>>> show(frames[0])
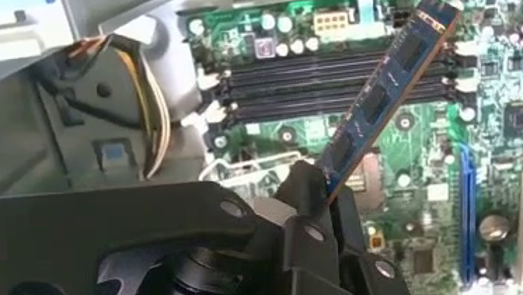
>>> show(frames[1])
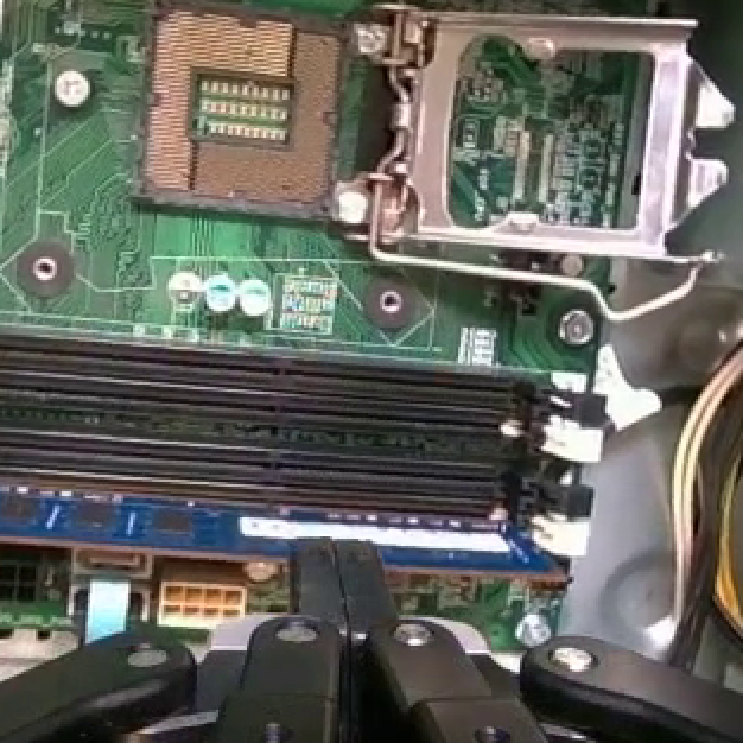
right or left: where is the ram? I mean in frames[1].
left
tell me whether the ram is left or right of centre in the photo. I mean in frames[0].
right
